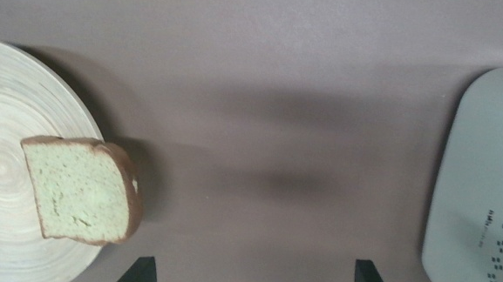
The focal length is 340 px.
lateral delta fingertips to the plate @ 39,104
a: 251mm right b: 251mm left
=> b: 251mm left
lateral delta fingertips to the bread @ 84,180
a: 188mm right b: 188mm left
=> b: 188mm left
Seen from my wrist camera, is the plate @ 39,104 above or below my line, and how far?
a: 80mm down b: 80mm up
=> b: 80mm up
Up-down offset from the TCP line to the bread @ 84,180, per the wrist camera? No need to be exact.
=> 3mm up
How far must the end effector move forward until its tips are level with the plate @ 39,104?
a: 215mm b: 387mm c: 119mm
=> a: 215mm
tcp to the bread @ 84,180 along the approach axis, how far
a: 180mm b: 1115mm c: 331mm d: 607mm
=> a: 180mm
